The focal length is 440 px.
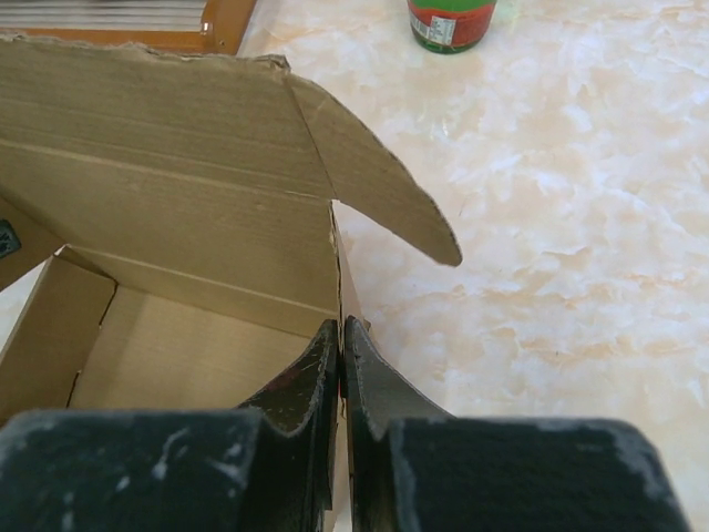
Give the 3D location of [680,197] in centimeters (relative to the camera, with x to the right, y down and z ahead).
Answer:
(20.3, -4.5, 26.6)

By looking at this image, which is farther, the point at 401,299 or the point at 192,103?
the point at 401,299

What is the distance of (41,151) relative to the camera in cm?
14.6

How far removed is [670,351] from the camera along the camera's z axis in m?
0.23

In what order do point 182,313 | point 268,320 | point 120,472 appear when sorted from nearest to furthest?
point 120,472
point 268,320
point 182,313

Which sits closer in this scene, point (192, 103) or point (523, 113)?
point (192, 103)

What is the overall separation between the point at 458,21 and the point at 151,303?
28.2 cm

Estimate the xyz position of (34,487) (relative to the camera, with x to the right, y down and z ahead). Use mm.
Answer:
(-22, 15, 30)

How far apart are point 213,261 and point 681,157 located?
0.968ft

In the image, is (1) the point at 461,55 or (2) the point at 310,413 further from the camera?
(1) the point at 461,55

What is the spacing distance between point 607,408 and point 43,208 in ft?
0.96

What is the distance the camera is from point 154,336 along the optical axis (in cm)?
26.7

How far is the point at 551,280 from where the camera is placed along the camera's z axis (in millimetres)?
256

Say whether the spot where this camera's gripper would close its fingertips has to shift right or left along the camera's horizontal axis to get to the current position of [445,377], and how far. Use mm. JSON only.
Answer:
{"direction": "right", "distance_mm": 55}

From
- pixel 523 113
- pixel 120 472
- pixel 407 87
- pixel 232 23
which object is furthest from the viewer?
pixel 232 23

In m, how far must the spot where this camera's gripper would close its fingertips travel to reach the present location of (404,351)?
0.11

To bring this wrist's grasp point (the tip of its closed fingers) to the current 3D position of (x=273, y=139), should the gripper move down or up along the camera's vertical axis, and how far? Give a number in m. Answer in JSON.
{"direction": "up", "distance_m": 0.052}

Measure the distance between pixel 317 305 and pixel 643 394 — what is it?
0.18m

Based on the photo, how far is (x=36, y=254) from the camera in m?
0.21

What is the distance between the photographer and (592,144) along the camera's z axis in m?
0.29

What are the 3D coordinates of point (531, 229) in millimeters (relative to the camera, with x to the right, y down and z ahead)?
(110, -25, 270)

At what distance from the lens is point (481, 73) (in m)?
0.32

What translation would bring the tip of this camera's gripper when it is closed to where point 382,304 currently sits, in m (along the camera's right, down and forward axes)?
(0.021, 0.001, 0.113)

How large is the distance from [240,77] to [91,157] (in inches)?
3.16

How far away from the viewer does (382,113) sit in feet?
1.04

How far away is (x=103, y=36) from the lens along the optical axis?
35.0 centimetres

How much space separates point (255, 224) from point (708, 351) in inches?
9.69
